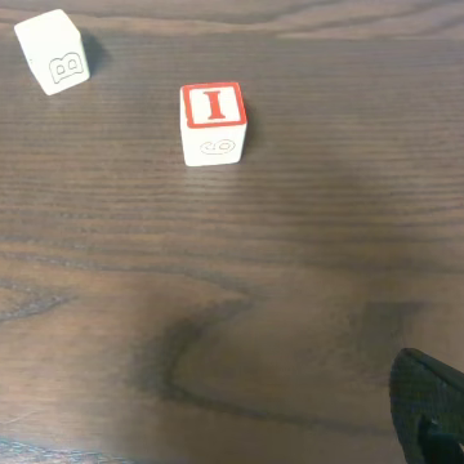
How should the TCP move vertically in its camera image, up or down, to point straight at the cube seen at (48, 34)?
up

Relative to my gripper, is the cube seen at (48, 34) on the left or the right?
left

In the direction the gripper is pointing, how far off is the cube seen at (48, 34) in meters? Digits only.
0.183

